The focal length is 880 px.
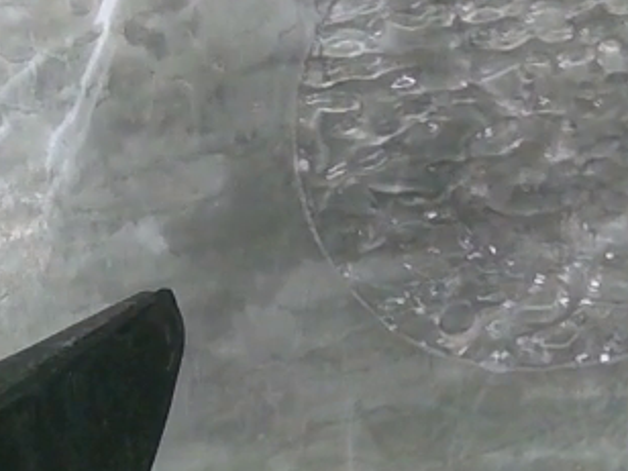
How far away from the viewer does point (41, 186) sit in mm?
184

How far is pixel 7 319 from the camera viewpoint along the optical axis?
0.19 m

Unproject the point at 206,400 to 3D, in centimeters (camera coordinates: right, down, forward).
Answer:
(-2.3, 3.7, 20.5)

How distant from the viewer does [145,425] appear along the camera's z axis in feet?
0.47

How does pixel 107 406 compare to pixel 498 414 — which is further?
pixel 498 414

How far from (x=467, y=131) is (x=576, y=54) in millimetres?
29

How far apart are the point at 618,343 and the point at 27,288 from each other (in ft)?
0.45

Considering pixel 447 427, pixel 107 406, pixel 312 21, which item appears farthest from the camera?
pixel 447 427

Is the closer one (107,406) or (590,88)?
(107,406)

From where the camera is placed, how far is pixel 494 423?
216 mm

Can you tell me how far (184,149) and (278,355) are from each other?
2.03 inches

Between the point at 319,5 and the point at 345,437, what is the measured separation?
3.99 inches

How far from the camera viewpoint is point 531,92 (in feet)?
0.61

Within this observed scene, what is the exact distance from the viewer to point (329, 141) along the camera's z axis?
7.31 inches

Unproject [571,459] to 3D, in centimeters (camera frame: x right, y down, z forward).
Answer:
(6.7, 5.9, 22.3)

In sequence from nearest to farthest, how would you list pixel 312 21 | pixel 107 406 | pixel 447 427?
1. pixel 107 406
2. pixel 312 21
3. pixel 447 427

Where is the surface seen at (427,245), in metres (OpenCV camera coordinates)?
(0.026, 0.002, 0.197)

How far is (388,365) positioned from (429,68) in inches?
2.77

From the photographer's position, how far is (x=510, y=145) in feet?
0.62

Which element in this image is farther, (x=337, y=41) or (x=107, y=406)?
(x=337, y=41)

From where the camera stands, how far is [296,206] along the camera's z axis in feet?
0.62

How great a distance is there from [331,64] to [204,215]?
41 mm

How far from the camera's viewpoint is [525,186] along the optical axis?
19.4cm
